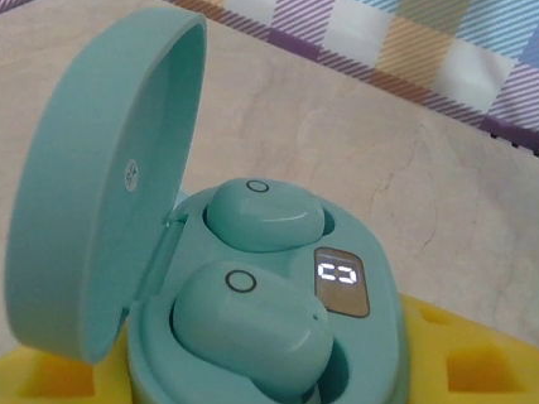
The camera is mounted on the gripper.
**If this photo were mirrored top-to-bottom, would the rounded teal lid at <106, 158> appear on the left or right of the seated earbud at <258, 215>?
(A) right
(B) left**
(B)

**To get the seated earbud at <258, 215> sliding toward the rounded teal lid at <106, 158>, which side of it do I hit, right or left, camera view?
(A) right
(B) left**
(A)

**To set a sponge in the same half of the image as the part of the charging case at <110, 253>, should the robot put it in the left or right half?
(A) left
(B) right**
(A)

